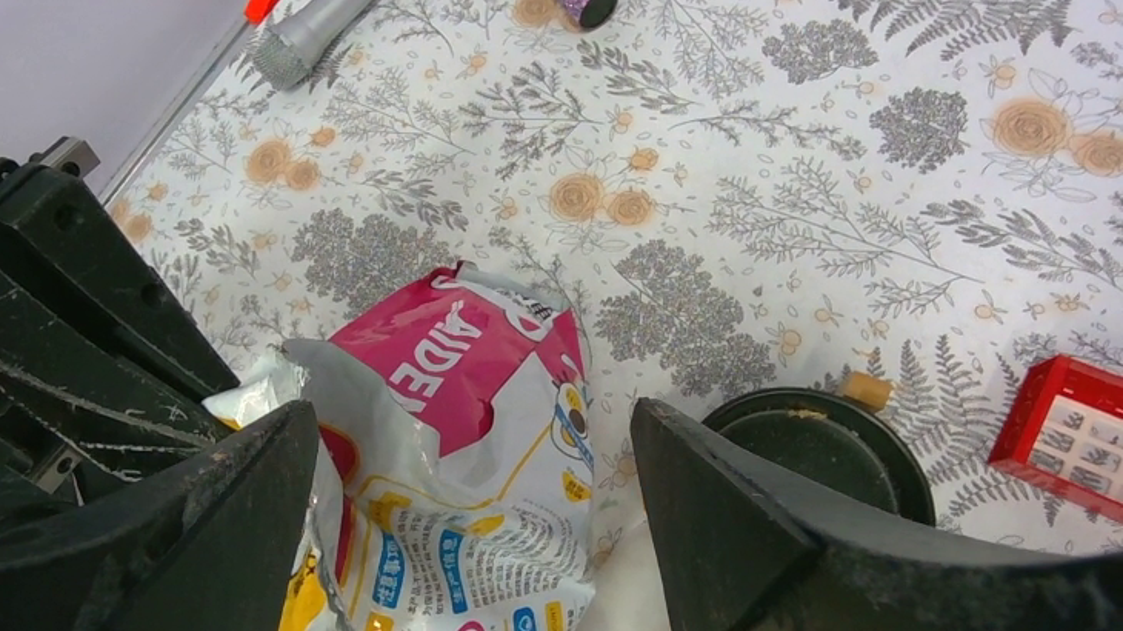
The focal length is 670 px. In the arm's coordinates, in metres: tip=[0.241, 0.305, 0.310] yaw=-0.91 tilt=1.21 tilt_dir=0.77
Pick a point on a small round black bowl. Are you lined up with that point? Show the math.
Small round black bowl: at (799, 427)
Where the gripper would land if lowered vertically: (577, 482)
Gap right in the image: about 0.112 m
Gap up in the image: about 0.041 m
Image right, in the arm's axes = (cos(yaw), sin(yaw)) = (cos(-0.91), sin(-0.91)) = (0.614, -0.790)
Image up, in the arm's axes = (-sin(yaw), cos(yaw)) = (0.790, 0.614)
Move = gap right * image right + gap up * image up = 0.112 * (0.614, -0.790) + 0.041 * (0.790, 0.614) = (0.101, -0.063) m
Goal = tip + move = (0.241, 0.305) + (0.101, -0.063) = (0.342, 0.242) m
Length of the move = sqrt(0.101^2 + (-0.063)^2) = 0.119 m
Lined up (within 0.02 m)? 0.119 >= 0.02, so no
